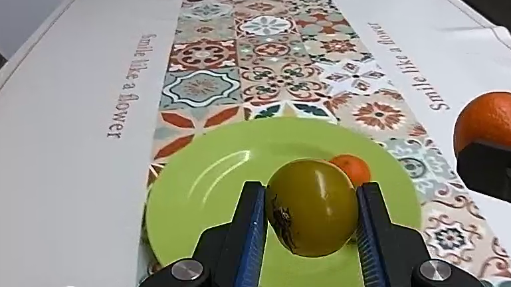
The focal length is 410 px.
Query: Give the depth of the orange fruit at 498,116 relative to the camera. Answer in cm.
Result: 13.7 cm
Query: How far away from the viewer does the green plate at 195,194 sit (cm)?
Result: 32.6 cm
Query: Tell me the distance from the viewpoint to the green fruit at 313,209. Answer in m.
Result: 0.106 m
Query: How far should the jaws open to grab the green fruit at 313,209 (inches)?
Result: 1.0 in
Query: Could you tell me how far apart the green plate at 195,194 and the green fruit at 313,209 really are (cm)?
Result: 24.7 cm
